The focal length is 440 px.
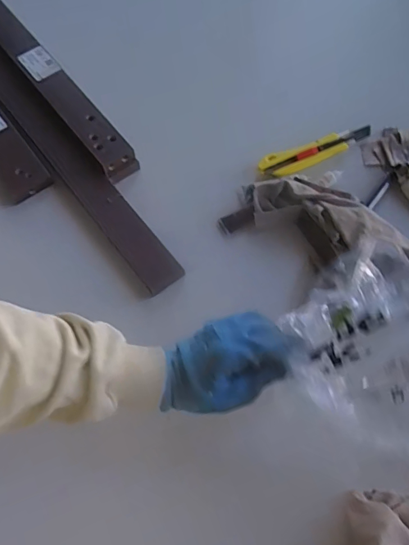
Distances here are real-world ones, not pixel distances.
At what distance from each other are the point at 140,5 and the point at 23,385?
4.630ft

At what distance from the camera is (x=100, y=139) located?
2.031 ft

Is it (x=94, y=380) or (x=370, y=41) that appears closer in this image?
(x=94, y=380)

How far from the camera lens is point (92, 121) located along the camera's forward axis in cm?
63.1

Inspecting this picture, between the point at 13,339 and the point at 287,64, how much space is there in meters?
1.763

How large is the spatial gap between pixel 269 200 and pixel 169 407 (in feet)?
0.992

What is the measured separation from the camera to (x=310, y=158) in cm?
62.4

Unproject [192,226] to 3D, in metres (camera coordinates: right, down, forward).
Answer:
(-0.016, -0.065, 0.608)

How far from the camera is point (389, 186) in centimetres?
60.4

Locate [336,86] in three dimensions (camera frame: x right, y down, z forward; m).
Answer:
(0.591, -0.832, 1.949)

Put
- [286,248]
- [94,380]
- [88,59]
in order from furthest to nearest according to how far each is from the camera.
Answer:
[88,59]
[286,248]
[94,380]

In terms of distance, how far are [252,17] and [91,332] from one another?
147.5cm

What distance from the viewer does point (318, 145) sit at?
2.054 feet

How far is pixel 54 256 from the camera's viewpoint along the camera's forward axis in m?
1.097

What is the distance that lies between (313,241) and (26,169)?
0.420 metres

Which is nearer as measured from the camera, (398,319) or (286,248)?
(398,319)

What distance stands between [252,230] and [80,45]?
1195mm

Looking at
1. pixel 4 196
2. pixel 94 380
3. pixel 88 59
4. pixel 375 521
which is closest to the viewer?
pixel 94 380

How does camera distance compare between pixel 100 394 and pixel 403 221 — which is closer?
pixel 100 394

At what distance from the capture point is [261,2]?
4.865 ft

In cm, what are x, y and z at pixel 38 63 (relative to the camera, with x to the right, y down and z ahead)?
(-26.3, -33.2, 69.2)

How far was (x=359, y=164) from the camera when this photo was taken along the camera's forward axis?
0.632 meters

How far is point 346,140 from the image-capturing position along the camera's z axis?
0.636 meters
